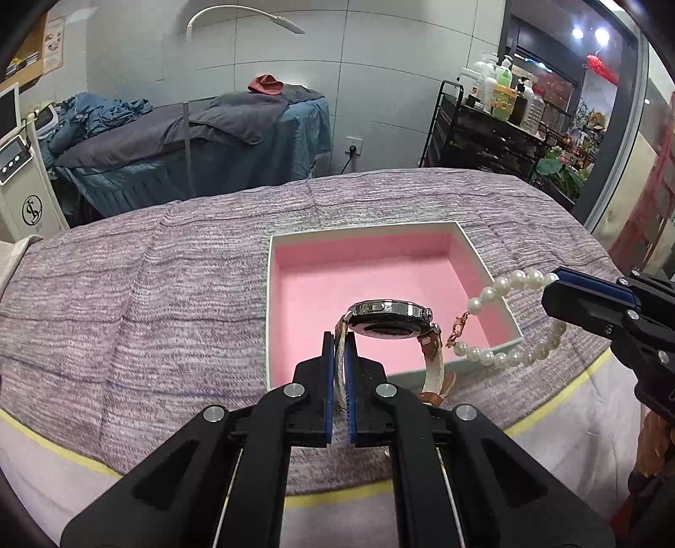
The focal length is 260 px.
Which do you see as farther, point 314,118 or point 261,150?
point 314,118

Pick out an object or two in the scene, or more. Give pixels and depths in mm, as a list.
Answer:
- silver wristwatch [386,318]: 108 mm
- black trolley [485,131]: 636 mm

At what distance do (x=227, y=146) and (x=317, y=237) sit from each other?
1.955 feet

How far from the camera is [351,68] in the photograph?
95.4 cm

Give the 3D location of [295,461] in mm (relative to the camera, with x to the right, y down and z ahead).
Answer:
(-30, 138, 150)

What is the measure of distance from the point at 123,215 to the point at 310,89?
3.686 feet

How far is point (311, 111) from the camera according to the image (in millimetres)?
785

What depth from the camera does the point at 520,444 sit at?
0.466 feet

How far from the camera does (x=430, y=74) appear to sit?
2.920ft

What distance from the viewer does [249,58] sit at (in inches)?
37.46

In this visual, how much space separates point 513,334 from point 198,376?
264mm

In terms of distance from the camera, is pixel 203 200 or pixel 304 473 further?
pixel 203 200

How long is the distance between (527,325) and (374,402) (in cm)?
24.6

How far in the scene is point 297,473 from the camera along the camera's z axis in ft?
0.471

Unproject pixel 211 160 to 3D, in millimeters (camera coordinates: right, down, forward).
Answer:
(-374, -332, 659)

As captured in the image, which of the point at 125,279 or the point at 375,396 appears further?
the point at 125,279

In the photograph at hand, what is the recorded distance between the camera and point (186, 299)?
0.765 feet

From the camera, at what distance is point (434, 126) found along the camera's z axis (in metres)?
0.981
